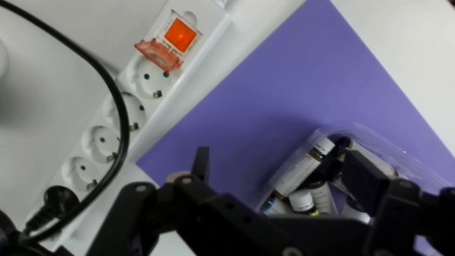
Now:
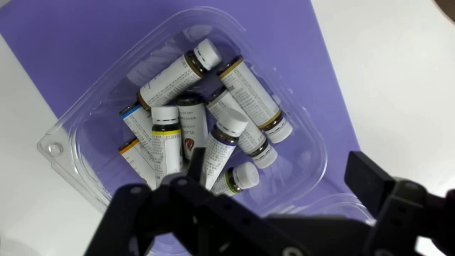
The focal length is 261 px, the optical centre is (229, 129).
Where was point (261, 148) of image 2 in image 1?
hidden
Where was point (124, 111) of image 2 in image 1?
[265, 205]
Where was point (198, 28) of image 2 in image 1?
[303, 123]
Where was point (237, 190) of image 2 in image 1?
hidden
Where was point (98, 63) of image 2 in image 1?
[225, 170]
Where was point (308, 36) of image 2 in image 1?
[396, 103]
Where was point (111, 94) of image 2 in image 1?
[239, 191]
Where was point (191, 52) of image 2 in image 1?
[313, 148]
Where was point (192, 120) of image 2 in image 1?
[324, 197]
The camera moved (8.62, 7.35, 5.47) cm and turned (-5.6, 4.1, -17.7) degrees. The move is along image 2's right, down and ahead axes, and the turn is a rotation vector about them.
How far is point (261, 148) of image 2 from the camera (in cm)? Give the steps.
Same point in image 1: hidden, so can't triangulate
Depth by eye ≈ 23.1 cm
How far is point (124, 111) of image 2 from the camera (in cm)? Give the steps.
Same point in image 1: (265, 205)
Lens distortion: small
Corrected for the turn = (265, 205) rotated by (5.6, -4.1, 17.7) degrees = (226, 182)
Disparity in x = 226 - 124 = 102 px
Pixels from centre = 226 - 229 = -3 px
Depth = (focal length × move right - pixels from centre × move ahead) / disparity = (261 × 8.62 - (-3) × 5.47) / 102 = (2249.82 - (-16.41)) / 102 = 2266.23 / 102 = 22.2 cm
